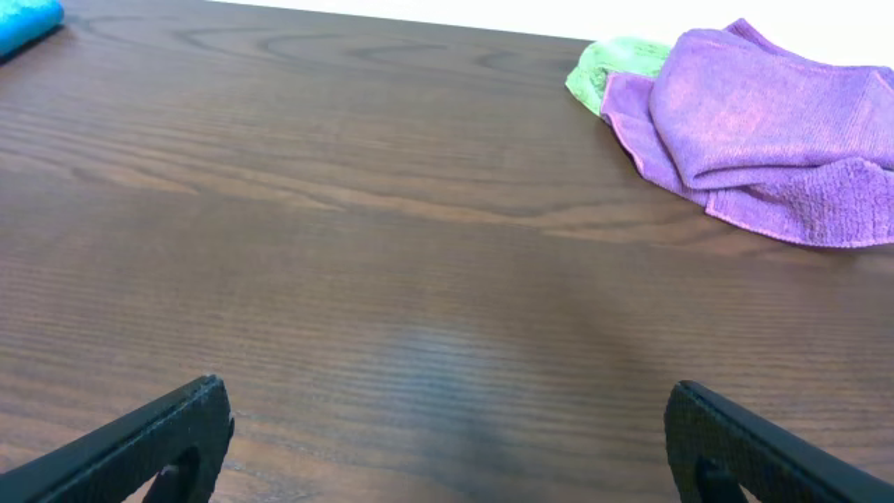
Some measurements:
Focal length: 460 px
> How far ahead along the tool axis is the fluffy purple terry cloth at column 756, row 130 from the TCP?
27.8 cm.
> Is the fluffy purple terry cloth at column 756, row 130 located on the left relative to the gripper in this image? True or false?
False.
